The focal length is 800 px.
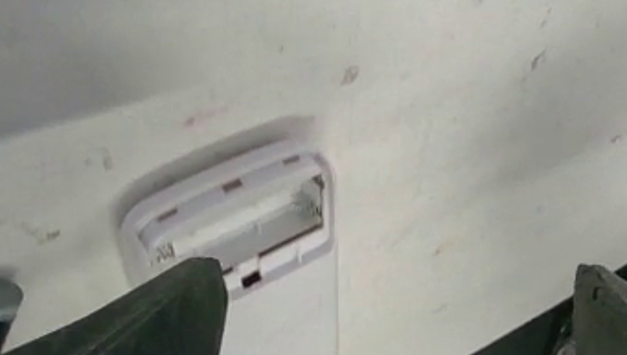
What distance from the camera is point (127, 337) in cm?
10.6

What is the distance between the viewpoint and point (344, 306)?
0.281m

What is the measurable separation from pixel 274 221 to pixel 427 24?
6.7 centimetres

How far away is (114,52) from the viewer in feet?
0.546

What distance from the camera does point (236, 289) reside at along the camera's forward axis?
0.700 feet

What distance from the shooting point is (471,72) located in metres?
0.236

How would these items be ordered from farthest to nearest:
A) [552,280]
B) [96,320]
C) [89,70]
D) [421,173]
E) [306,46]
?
[552,280] > [421,173] > [306,46] > [89,70] > [96,320]

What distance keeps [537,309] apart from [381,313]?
132mm

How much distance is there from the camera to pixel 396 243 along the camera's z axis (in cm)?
27.4

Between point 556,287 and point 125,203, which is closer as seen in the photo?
point 125,203

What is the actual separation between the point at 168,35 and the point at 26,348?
0.084 m

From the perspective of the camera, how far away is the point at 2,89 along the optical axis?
159 millimetres

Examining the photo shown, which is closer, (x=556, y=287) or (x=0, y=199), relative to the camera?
(x=0, y=199)

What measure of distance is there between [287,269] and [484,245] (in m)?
0.122

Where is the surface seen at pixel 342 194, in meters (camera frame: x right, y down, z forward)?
(0.010, 0.005, 0.239)

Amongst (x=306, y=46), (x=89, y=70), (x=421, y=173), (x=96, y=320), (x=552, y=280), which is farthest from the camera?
(x=552, y=280)

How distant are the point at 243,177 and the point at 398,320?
12.9cm

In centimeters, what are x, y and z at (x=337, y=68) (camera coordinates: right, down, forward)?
(0.7, -2.8, 20.4)

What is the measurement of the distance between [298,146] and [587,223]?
198 millimetres

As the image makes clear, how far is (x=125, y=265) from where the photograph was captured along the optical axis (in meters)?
0.204

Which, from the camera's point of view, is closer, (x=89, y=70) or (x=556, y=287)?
(x=89, y=70)

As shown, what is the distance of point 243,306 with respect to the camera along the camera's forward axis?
0.216 meters

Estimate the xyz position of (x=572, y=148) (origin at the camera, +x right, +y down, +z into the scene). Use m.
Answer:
(0.103, -0.012, 0.305)
